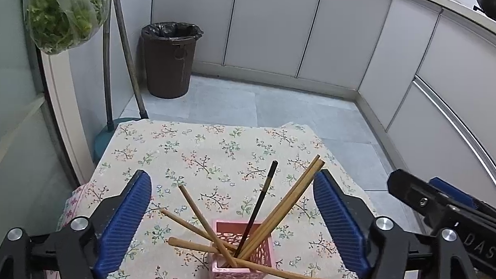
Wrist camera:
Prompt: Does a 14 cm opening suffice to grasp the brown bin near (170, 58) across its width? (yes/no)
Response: no

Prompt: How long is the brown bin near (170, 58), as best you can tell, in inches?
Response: I'd say 14.9 in.

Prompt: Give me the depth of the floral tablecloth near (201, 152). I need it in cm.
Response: Its depth is about 52.6 cm.

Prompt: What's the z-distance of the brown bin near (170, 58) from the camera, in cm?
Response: 102.0 cm from the camera.

